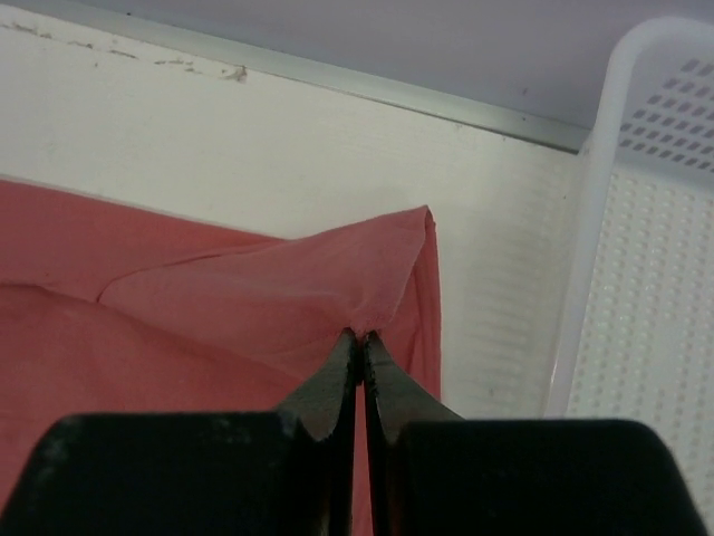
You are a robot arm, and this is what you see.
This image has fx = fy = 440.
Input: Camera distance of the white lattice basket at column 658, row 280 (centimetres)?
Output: 33.1 cm.
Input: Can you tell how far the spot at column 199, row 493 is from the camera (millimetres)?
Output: That's 30 mm.
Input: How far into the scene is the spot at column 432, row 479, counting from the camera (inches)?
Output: The camera is 1.2 in from the spot at column 432, row 479.
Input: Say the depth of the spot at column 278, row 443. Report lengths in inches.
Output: Estimated at 1.3 in.
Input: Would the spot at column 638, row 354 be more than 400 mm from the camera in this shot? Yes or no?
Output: no
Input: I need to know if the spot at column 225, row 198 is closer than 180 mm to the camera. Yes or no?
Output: no
